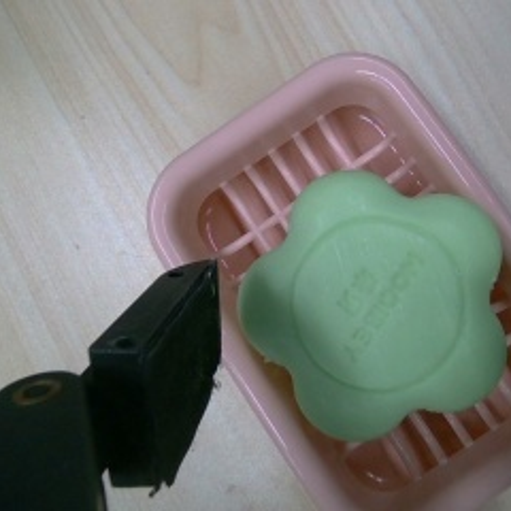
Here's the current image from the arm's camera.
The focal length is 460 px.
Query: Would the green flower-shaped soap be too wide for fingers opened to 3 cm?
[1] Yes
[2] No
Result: [1]
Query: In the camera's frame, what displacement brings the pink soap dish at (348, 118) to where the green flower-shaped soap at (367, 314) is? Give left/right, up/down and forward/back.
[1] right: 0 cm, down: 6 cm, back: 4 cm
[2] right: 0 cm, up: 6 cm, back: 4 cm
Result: [1]
